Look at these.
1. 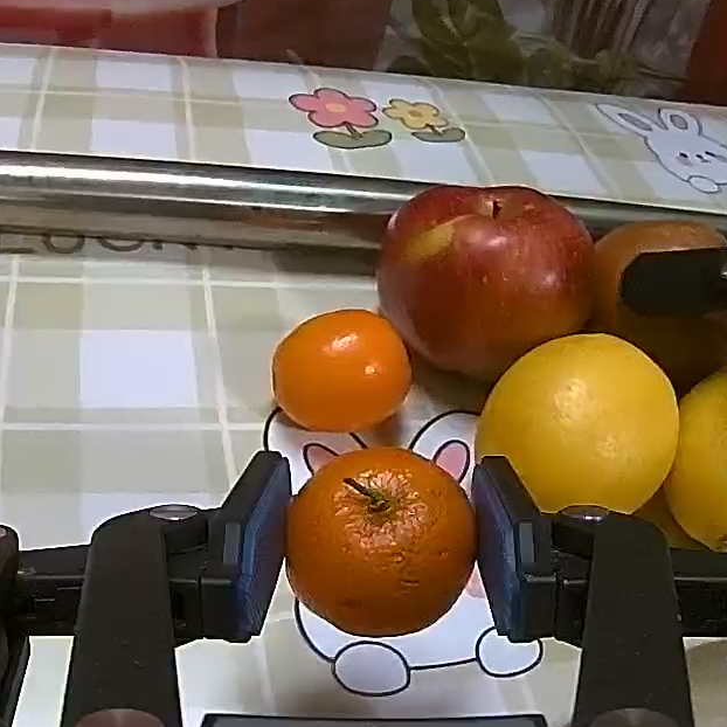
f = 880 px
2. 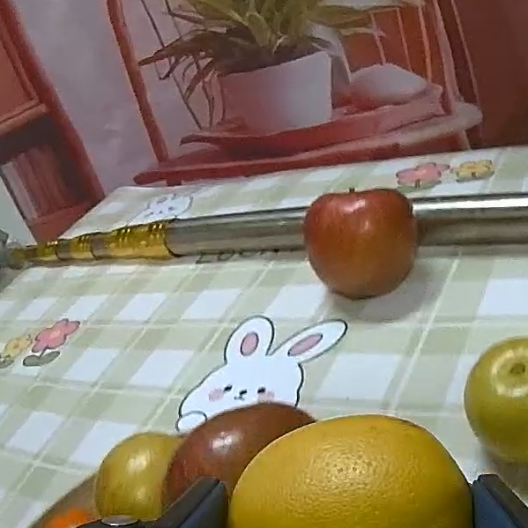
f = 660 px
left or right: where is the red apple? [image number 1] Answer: right
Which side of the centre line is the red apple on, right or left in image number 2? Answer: right
